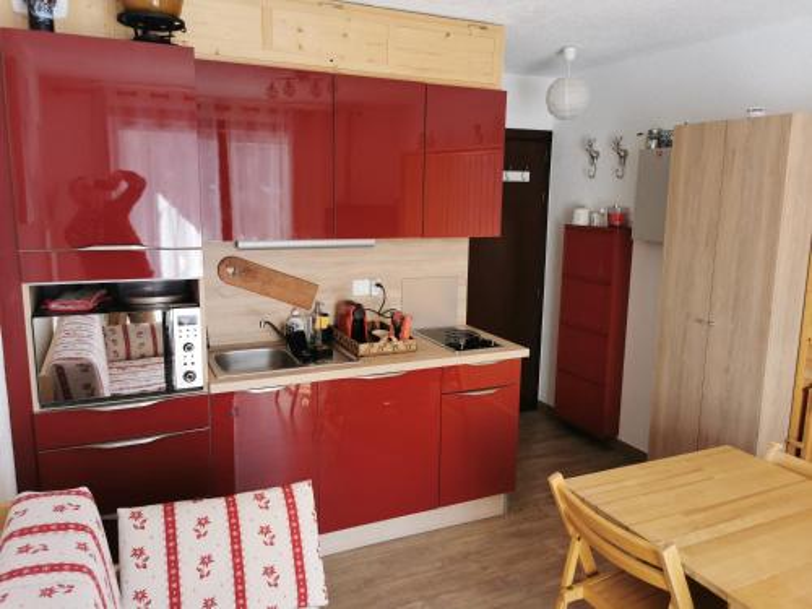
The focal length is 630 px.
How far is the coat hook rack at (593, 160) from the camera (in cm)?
427.0
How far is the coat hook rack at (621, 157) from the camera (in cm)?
403.1
